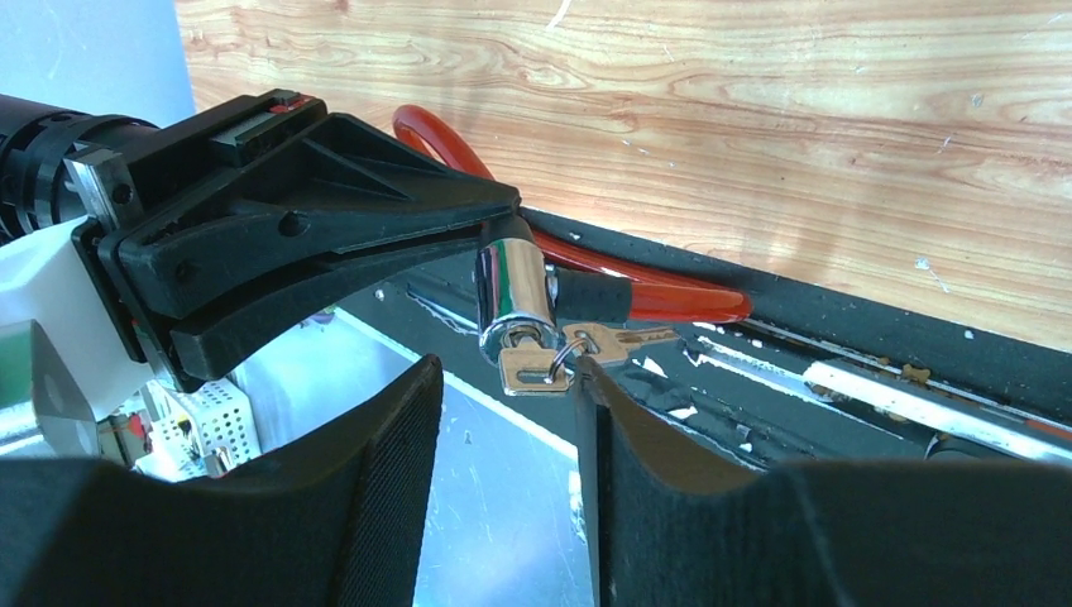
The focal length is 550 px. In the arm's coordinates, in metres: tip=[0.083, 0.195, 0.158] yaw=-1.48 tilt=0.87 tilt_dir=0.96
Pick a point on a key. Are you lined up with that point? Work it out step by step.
Key: at (612, 342)
Where the gripper would land if lowered vertically: (540, 356)
Error right in the image ≈ 0.012 m
Error up in the image ≈ 0.003 m
Image right, in the arm's axes = (cos(yaw), sin(yaw)) = (cos(-1.48), sin(-1.48)) = (0.091, -0.996)
Image up, in the arm's axes = (-sin(yaw), cos(yaw)) = (0.996, 0.091)
Move = error right × image right + error up × image up = 0.012 × (0.091, -0.996) + 0.003 × (0.996, 0.091) = (0.004, -0.012) m
Goal = tip + move = (0.083, 0.195) + (0.004, -0.012) = (0.087, 0.183) m
Length of the move = √(0.004² + (-0.012)²) = 0.013 m
Lined up (within 0.02 m)? 0.013 < 0.02, so yes
